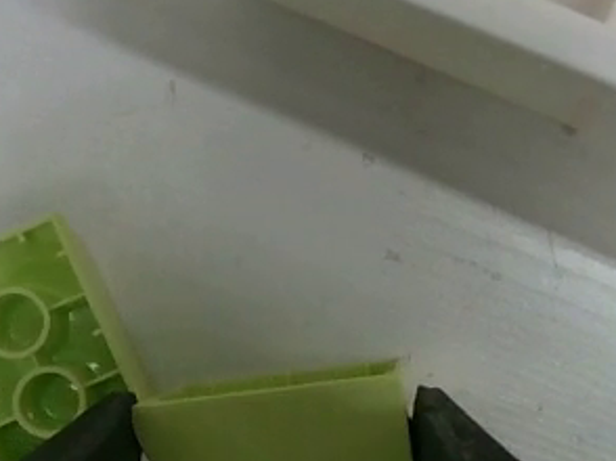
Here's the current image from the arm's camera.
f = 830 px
| the tiny light yellow-green plastic brick seen at column 269, row 415 distance to camera (mm) | 135 |
| est. distance the tiny light yellow-green plastic brick seen at column 269, row 415 to the long white plastic tray seen at column 472, row 28 (mm) | 68 |
| pixel column 390, row 128 to pixel column 177, row 45 straight line (mm) | 48 |
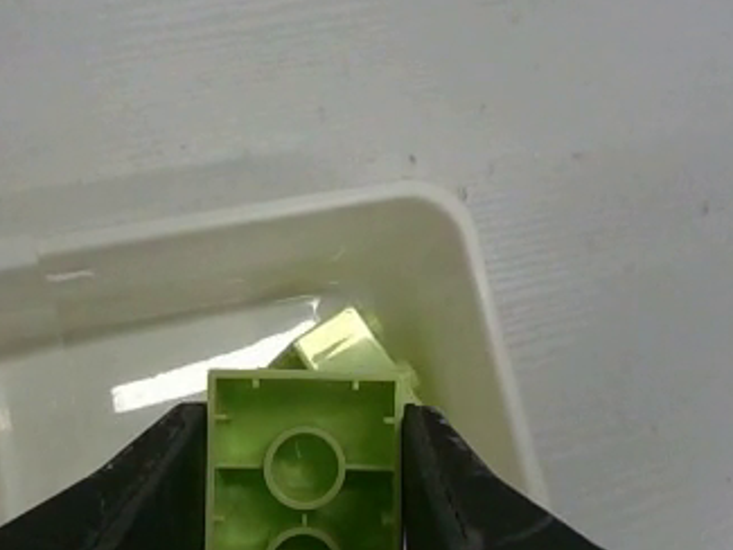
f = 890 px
| the light green lego seen at column 298, row 519 distance to camera (mm) | 137 |
| est. distance pixel column 186, row 127 to the white tray seen at column 486, row 316 (mm) | 112 |
| the light green lego seen at column 298, row 519 to pixel column 170, row 136 straight line (mm) | 152 |
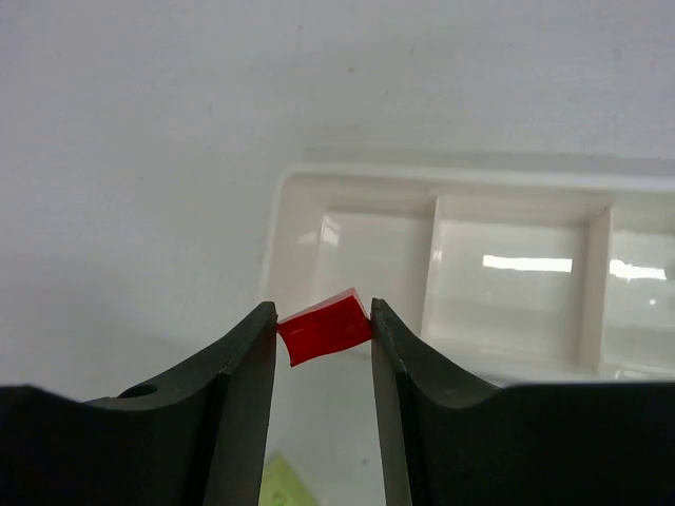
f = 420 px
| the red brick seen at column 322, row 329 distance to camera (mm) | 146 |
| est. distance the tray seen at column 443, row 177 to pixel column 361, row 226 (mm) | 82 |
| pixel column 26, row 335 to the red brick seen at column 322, row 329 straight line (mm) | 343 |
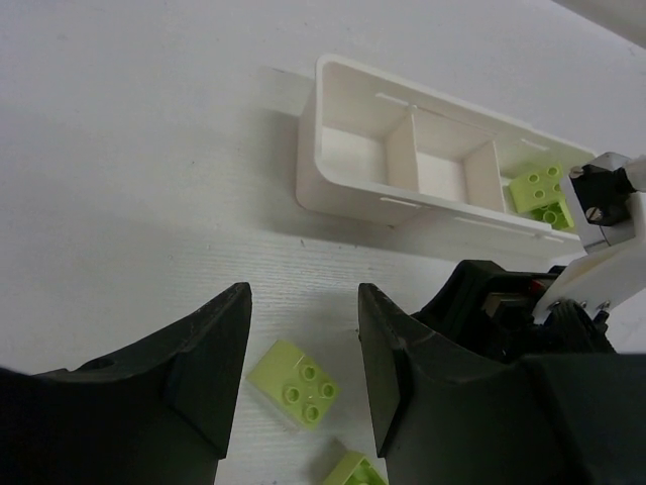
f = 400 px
| the green lego seen at column 300, row 382 distance to camera (mm) | 232 |
| est. distance pixel column 182, row 340 to the green lego seen at column 300, row 382 (mm) | 155 |
| pixel column 187, row 306 to pixel column 292, row 454 straight line (mm) | 110 |
